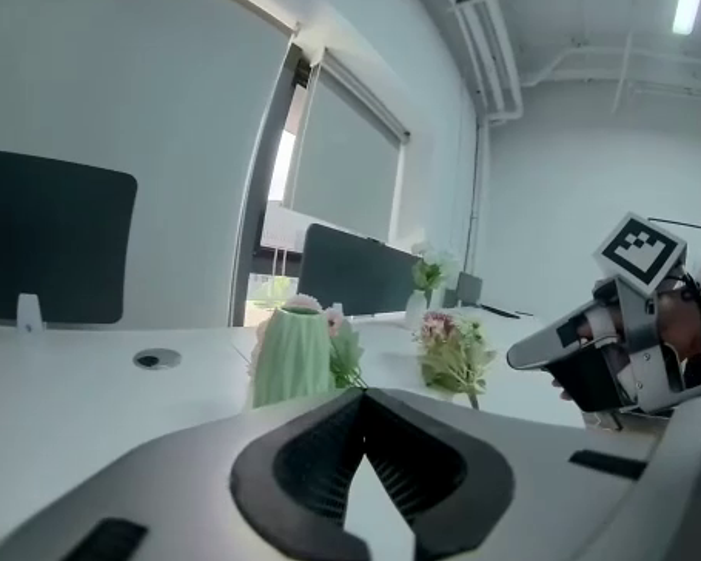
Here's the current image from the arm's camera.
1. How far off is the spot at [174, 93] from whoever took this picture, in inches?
15.3 in
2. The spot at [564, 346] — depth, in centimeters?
15.3 cm
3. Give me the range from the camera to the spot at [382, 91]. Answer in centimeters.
90.7 cm
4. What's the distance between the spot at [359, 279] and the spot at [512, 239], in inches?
80.2 in
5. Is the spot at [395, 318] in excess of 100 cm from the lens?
no
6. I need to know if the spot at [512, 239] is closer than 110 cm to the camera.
no
